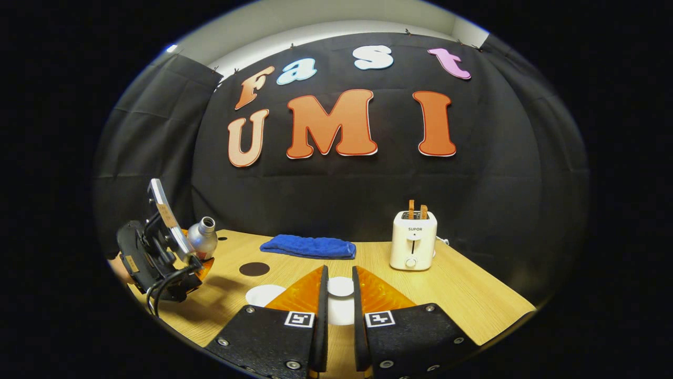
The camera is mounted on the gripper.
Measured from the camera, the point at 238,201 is 74.5cm away.
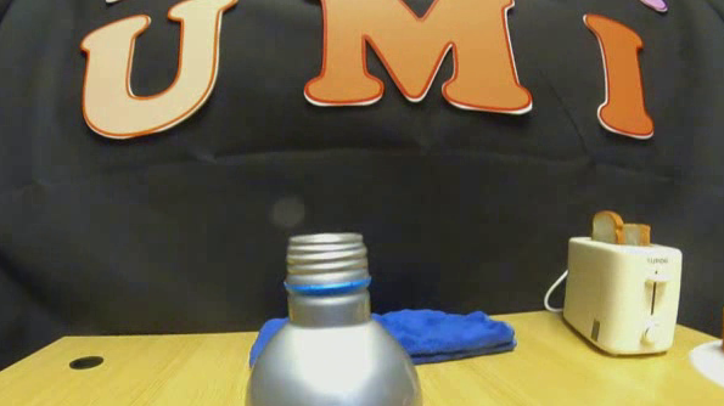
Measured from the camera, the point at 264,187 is 53.2cm away.
